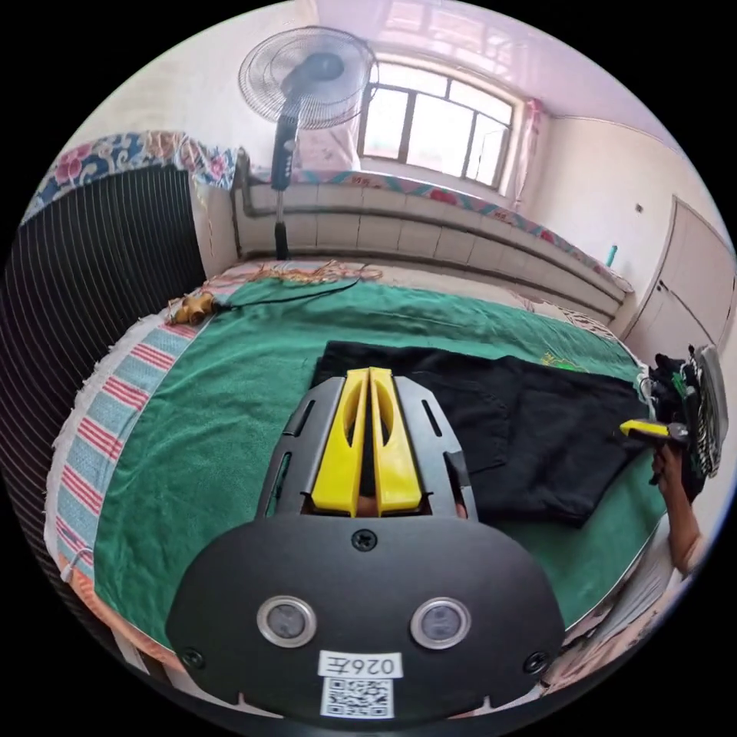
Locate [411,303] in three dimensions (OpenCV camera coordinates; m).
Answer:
(0.124, -0.212, 0.621)

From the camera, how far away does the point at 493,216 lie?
113.2 cm

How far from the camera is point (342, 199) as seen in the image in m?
1.072

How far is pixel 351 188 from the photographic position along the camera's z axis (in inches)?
40.12

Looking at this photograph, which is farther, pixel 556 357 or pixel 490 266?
pixel 490 266

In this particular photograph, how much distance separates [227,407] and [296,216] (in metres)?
1.333

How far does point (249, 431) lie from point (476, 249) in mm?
1748

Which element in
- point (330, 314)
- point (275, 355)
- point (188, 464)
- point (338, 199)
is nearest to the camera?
point (188, 464)

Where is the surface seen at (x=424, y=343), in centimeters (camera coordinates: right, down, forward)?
(14.1, -7.9, 54.0)

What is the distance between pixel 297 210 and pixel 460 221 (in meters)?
1.079

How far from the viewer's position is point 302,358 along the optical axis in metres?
0.455

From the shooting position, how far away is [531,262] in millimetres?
1374

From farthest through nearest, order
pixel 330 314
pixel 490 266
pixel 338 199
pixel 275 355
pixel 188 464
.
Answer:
pixel 490 266
pixel 338 199
pixel 330 314
pixel 275 355
pixel 188 464

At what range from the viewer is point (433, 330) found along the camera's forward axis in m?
0.573

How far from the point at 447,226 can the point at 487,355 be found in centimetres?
118.7

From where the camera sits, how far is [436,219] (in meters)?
1.186

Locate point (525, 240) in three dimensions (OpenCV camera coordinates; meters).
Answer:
(1.221, -1.047, 1.235)

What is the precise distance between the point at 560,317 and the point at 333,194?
1.470 meters

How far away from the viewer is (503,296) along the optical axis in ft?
2.823

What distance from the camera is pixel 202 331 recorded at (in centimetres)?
46.4

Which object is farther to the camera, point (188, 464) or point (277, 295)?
point (277, 295)

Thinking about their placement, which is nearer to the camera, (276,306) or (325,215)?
(276,306)

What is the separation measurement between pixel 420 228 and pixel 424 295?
910mm
